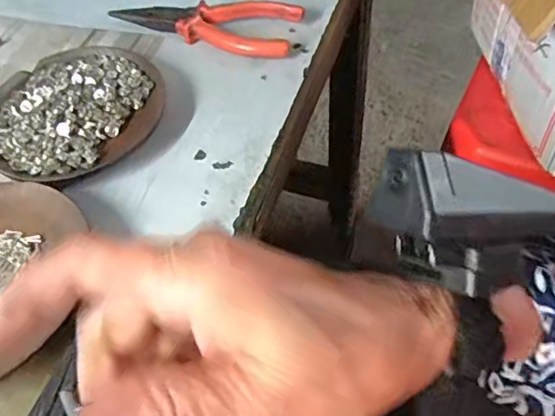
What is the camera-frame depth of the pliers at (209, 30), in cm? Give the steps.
Edges: (108, 14), (304, 14)
Physical size across the line of sight: about 14.5 cm
Apparent size = 304 - 108 = 196 px
Focal length: about 550 px
Distance from the camera = focal length * physical size / apparent size = 550 * 14.5 / 196 = 40.7 cm
